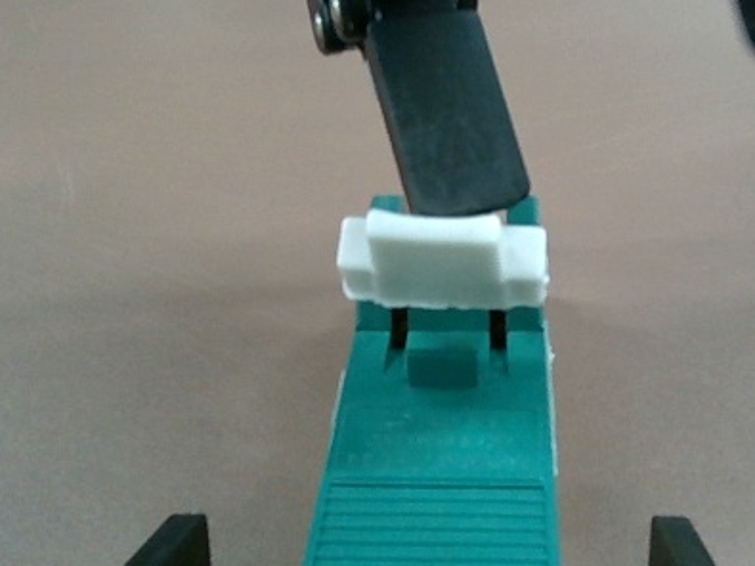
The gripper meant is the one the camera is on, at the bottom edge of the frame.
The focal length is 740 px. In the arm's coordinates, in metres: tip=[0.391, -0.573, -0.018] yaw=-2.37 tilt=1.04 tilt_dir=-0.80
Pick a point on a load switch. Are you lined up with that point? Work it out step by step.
Load switch: at (429, 559)
Where the gripper would land if lowered straight down: (427, 560)
Offset right in the image ≈ 0.004 m
Offset up in the image ≈ -0.025 m
Image right, in the arm's axes = (cos(yaw), sin(yaw)) = (cos(-2.37), sin(-2.37)) = (-0.717, -0.697)
Image up, in the arm's axes = (-sin(yaw), cos(yaw)) = (0.697, -0.717)
Move = offset right × image right + offset up × image up = 0.004 × (-0.717, -0.697) + (-0.025) × (0.697, -0.717) = (-0.020, 0.015) m
New position = tip + move = (0.391, -0.573) + (-0.020, 0.015) = (0.371, -0.558) m
Distance to move = √((-0.020)² + 0.015²) = 0.025 m
Lined up (within 0.02 m)? 0.025 ≥ 0.02, so no
